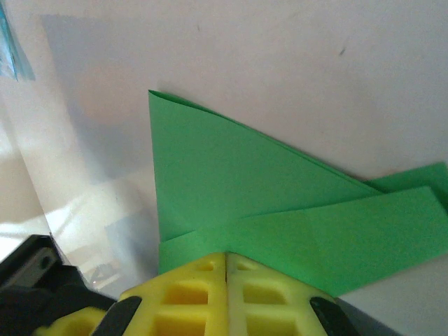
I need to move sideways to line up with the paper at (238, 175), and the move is 0.003 metres right.
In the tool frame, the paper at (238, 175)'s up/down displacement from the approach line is 0.036 metres up.
